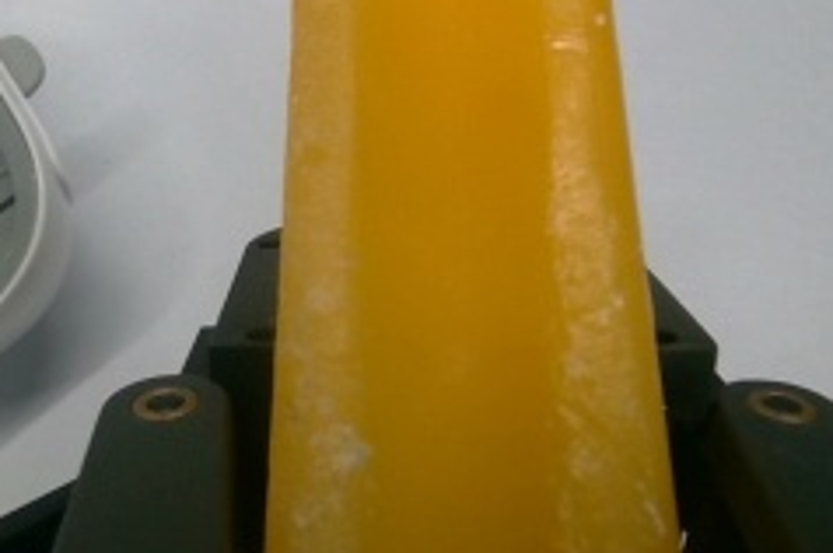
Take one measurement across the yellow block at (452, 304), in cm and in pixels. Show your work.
Physical size ≈ 3.7 cm
Endpoints: (281, 304), (645, 304)
Size in the image = 645 - 281 = 364 px
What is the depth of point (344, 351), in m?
0.074
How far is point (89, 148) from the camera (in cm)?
24.7
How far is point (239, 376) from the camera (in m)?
0.085
